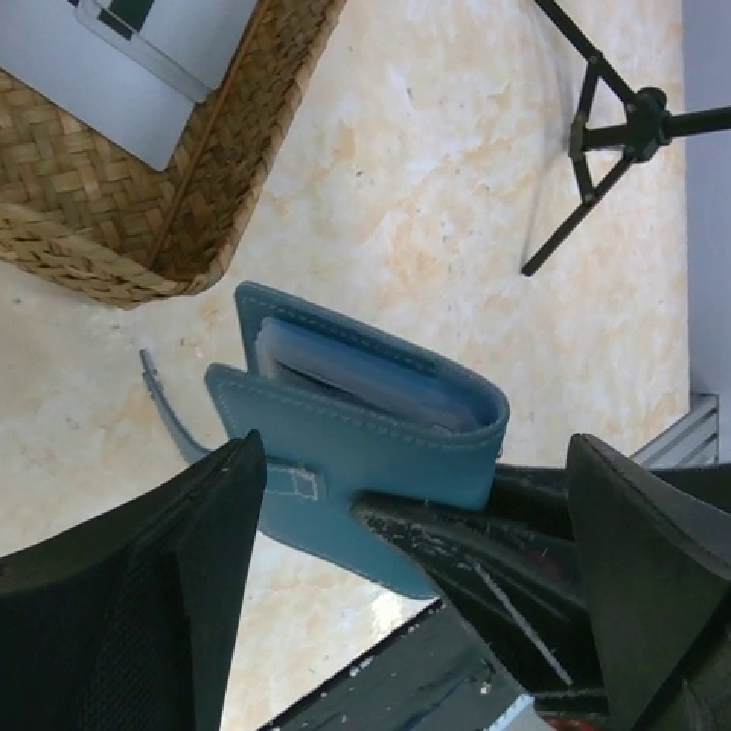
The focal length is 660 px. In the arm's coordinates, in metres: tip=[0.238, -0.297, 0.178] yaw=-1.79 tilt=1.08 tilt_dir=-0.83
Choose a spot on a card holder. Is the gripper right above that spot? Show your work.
Card holder: at (351, 450)
Where the gripper would land: (316, 433)
Error right in the image ≈ 0.008 m
Error up in the image ≈ -0.004 m
Image right, in the arm's axes = (cos(yaw), sin(yaw)) = (cos(-1.79), sin(-1.79)) = (-0.217, -0.976)
Image up, in the arm's axes = (-sin(yaw), cos(yaw)) = (0.976, -0.217)
Move = error right × image right + error up × image up = 0.008 × (-0.217, -0.976) + (-0.004) × (0.976, -0.217) = (-0.006, -0.007) m
Goal = tip + move = (0.238, -0.297) + (-0.006, -0.007) = (0.232, -0.304) m
Distance to move = √((-0.006)² + (-0.007)²) = 0.009 m
Lined up (within 0.02 m)? 0.009 < 0.02, so yes
